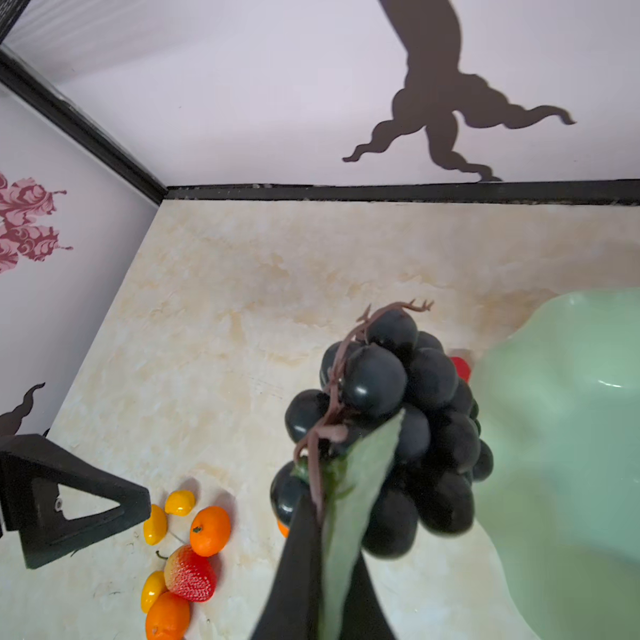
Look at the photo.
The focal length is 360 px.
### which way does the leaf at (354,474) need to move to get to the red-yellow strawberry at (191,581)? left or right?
left

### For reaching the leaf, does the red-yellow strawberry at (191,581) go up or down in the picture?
up

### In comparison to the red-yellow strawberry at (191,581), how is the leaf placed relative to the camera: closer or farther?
closer

